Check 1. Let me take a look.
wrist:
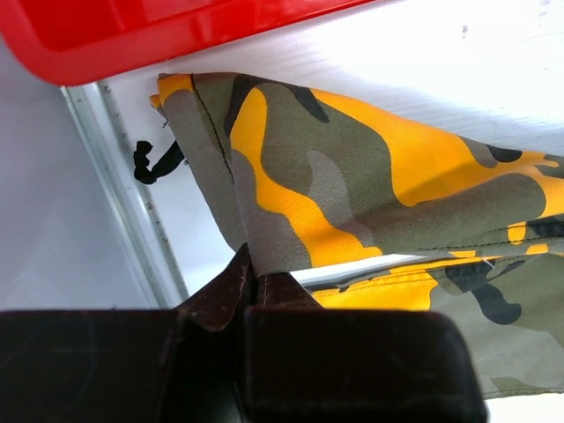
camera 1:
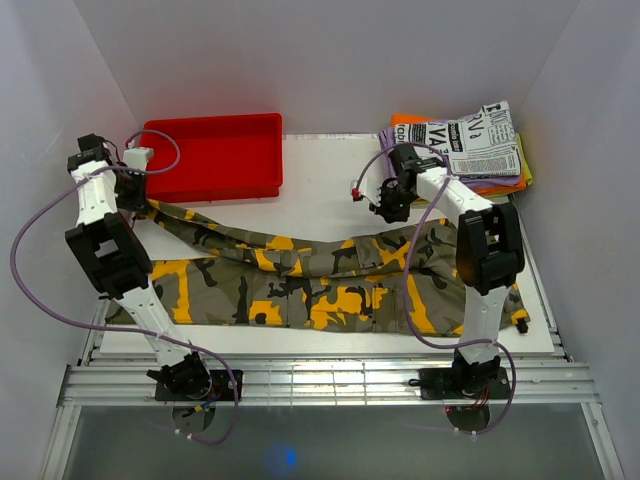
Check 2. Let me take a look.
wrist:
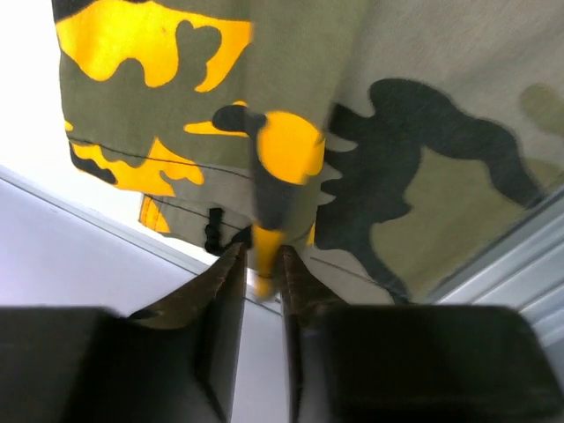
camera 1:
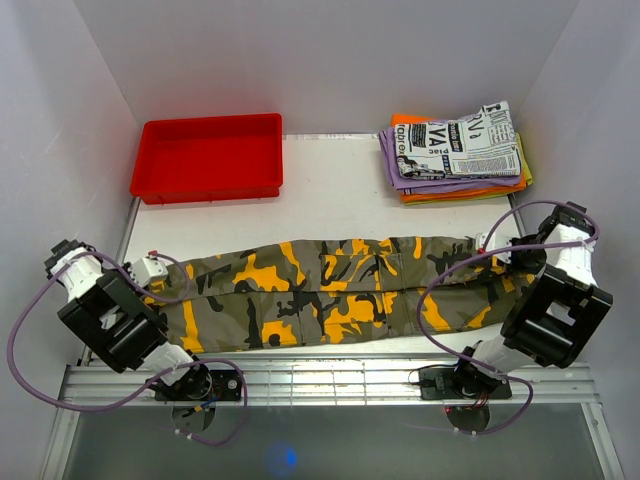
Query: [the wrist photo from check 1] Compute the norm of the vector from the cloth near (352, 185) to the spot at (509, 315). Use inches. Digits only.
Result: 9
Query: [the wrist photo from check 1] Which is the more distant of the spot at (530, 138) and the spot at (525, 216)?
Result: spot at (530, 138)
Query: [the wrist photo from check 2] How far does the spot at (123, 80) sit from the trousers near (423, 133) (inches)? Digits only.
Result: 5
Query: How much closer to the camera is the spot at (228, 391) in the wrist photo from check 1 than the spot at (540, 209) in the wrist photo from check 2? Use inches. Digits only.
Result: 5
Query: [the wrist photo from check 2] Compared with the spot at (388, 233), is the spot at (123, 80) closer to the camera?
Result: Yes
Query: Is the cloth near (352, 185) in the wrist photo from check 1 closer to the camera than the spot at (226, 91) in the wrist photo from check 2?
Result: No
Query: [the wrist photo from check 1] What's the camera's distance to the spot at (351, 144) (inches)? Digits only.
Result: 7
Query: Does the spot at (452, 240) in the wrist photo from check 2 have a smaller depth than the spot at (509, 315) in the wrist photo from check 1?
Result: Yes
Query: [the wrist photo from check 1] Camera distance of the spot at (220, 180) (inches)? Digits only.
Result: 7
